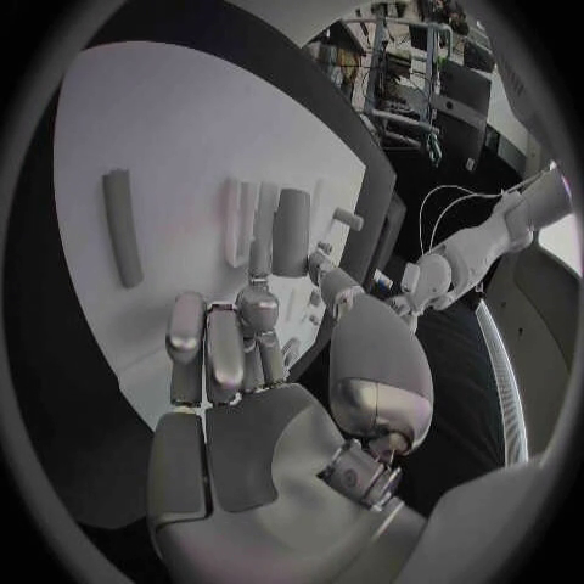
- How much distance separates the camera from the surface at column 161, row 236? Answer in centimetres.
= 8.4
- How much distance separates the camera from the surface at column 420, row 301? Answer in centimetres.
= 27.8
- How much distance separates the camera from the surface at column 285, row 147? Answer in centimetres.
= 12.6
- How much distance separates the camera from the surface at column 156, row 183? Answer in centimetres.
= 6.9
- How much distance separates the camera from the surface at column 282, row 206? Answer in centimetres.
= 12.7
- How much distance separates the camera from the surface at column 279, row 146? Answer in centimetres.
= 12.1
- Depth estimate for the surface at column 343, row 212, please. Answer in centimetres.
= 22.0
